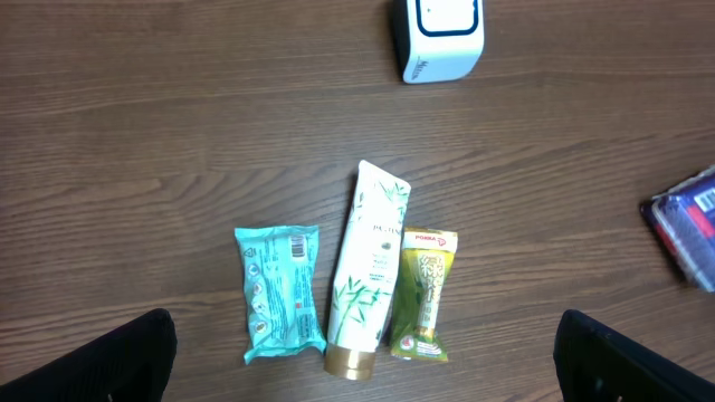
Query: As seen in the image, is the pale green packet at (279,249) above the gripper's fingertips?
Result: Yes
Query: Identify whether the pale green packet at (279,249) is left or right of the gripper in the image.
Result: Left
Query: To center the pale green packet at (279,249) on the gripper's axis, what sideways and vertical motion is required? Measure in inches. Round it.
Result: Left 3 inches and down 5 inches
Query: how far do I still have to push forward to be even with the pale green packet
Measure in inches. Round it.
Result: 9 inches
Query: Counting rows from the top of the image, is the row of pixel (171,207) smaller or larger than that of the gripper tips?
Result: Smaller
